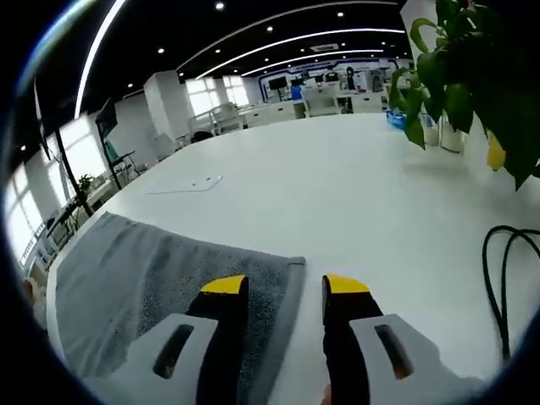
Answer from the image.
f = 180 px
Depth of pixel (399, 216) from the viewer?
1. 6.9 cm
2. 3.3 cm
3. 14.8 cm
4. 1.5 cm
3
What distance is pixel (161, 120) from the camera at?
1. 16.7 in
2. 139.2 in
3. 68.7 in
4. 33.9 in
2
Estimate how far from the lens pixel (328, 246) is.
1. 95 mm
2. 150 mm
2
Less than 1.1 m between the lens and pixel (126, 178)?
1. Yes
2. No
2
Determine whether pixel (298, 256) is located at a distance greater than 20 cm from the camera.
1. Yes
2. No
2
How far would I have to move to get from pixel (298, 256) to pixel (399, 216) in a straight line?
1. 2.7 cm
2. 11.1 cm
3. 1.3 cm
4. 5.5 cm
2
